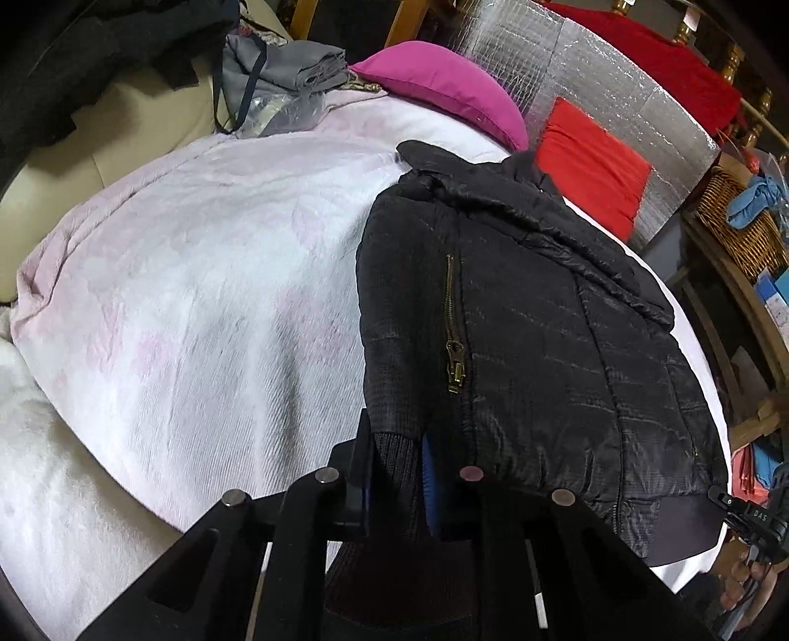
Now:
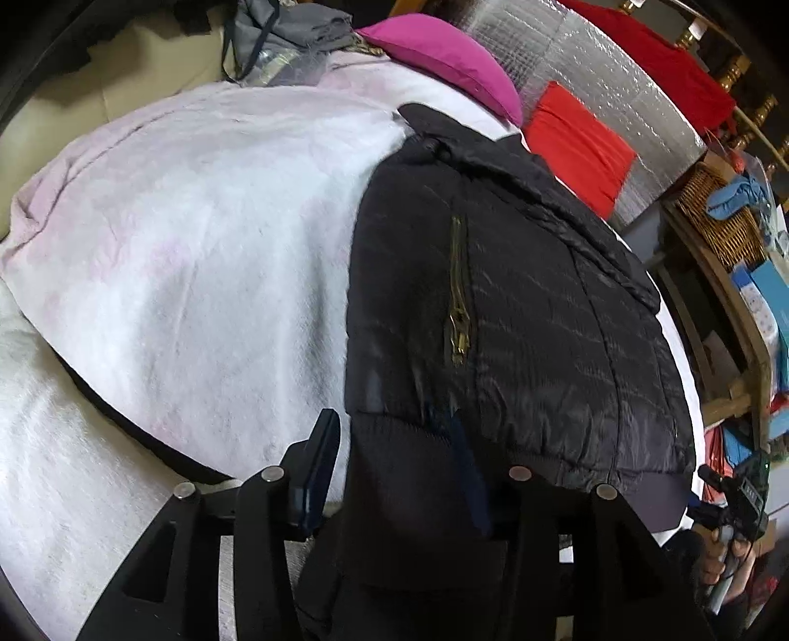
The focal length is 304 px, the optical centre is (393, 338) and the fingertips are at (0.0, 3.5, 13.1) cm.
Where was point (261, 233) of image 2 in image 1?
[237, 328]
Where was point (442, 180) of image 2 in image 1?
[437, 218]
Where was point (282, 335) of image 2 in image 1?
[257, 439]
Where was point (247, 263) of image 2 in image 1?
[225, 362]
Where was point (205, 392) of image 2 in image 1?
[195, 485]
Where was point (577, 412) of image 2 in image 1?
[575, 445]
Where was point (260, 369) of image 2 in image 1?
[239, 471]
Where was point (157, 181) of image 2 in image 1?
[143, 264]
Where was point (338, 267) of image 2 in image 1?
[312, 365]
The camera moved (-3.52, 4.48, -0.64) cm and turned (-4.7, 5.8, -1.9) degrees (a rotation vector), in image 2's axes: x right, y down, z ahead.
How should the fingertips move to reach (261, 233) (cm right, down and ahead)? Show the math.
Match in image 1: (237, 328)
Lens distortion: noticeable, but triangulation still works here
Without the rotation = (237, 328) rotated by (4.7, -5.8, 1.9) degrees = (195, 295)
Shift in x = 195 - 261 = -66 px
Pixels from centre = 195 - 393 = -198 px
Depth = (focal length · move right - pixels from centre · move ahead) / shift = (304 · (-3.52) - (-198) · (-0.64)) / (-66) = (-1070.08 - 126.72) / (-66) = -1196.8 / (-66) = 18.1 cm
Right of the camera ≈ -8.9 cm
Down from the camera ≈ -7.0 cm
From the fingertips = (right, down, depth) - fingertips = (-8.9, -7.0, 18.1) - (0.0, 3.5, 13.1) = (-8.9, -10.5, 5.0) cm
Between the fingers? no
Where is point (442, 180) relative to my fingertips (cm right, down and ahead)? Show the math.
Match in image 1: (437, 218)
Lens distortion: too large to triangulate
Depth by eye ≈ 26.0 cm
Right of the camera ≈ 4.7 cm
Down from the camera ≈ -15.1 cm
From the fingertips = (right, down, depth) - fingertips = (4.7, -15.1, 26.0) - (0.0, 3.5, 13.1) = (4.7, -18.6, 12.9) cm
Between the fingers? no
